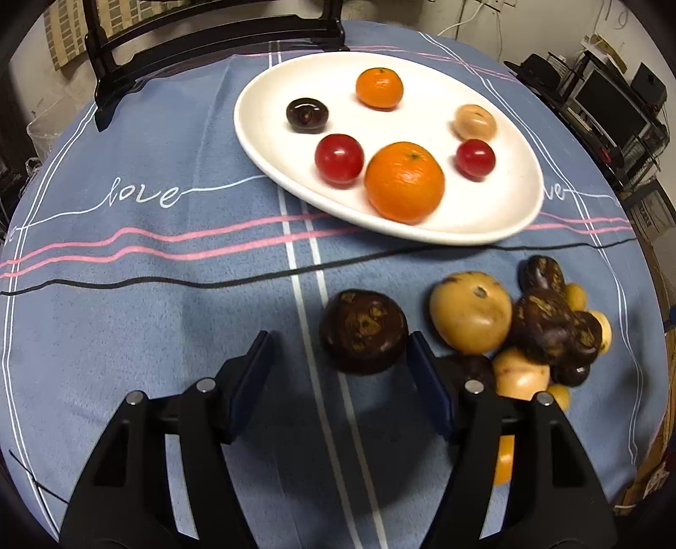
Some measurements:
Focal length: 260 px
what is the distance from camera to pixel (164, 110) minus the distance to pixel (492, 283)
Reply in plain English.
The depth of pixel (164, 110) exceeds that of pixel (492, 283) by 0.076 m.
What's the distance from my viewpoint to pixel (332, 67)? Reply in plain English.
From the lens, pixel (332, 67) is about 0.212 m away.
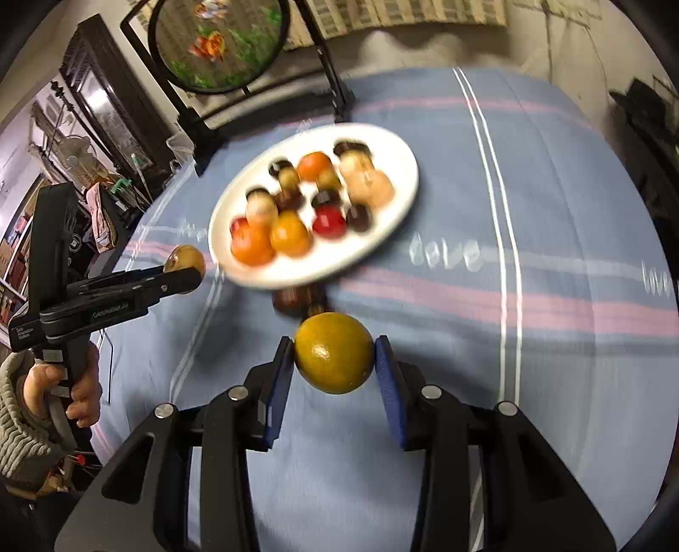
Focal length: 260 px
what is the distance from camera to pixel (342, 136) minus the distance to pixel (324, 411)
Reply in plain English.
The depth of pixel (342, 136) exceeds that of pixel (324, 411) by 0.141 m.
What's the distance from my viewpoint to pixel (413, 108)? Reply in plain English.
From the lens, pixel (413, 108) is about 0.337 m away.
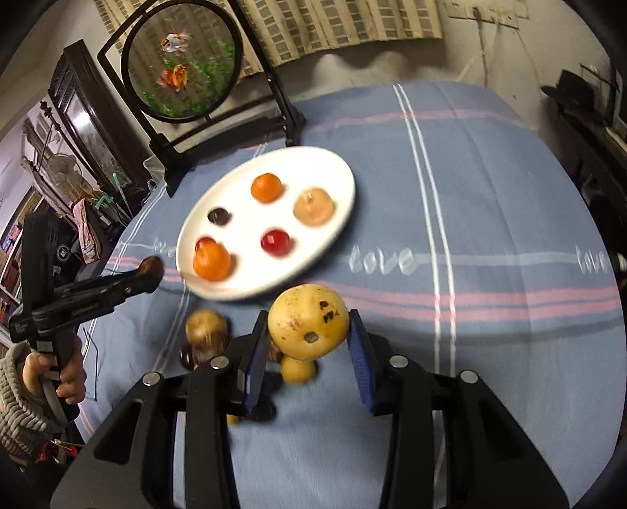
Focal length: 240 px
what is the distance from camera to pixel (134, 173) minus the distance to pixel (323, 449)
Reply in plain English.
The depth of pixel (134, 173) exceeds that of pixel (323, 449) by 1.094 m.
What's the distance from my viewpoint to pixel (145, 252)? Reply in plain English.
From the lens, pixel (145, 252) is about 0.397 m away.
